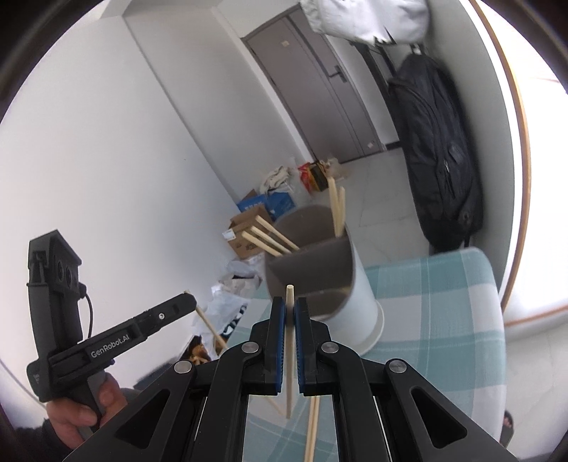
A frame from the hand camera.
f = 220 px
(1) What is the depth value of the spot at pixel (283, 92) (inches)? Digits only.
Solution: 82.0
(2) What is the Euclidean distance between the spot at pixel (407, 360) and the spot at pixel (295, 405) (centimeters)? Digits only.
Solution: 15.3
